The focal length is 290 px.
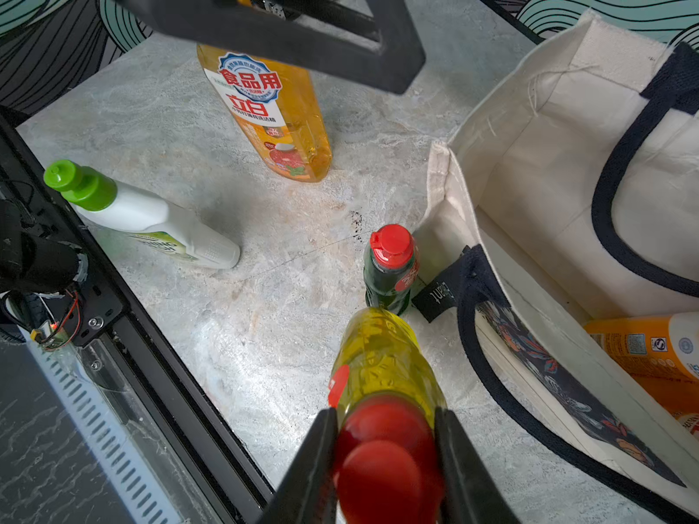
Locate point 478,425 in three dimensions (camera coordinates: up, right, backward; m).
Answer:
(-0.189, 0.161, -0.349)

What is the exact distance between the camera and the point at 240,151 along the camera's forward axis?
472 millimetres

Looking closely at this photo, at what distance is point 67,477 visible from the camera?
38.7 centimetres

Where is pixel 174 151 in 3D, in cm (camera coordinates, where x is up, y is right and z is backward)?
(15.8, -26.2, -48.3)

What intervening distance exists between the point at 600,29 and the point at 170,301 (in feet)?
1.687

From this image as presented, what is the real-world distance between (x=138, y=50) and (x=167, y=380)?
50.3 centimetres

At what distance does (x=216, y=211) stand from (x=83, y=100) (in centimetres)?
29.2

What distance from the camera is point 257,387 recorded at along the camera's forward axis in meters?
0.390

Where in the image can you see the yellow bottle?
[378, 359]

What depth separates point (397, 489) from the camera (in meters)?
0.073

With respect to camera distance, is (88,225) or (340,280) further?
(88,225)

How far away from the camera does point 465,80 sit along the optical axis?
463 mm

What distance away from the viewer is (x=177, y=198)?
463mm

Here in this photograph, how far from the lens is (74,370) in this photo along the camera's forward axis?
41.4cm

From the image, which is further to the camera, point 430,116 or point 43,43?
point 43,43

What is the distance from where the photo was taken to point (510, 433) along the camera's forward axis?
0.343m

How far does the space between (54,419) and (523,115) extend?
0.606 m

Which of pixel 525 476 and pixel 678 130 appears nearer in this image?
pixel 678 130
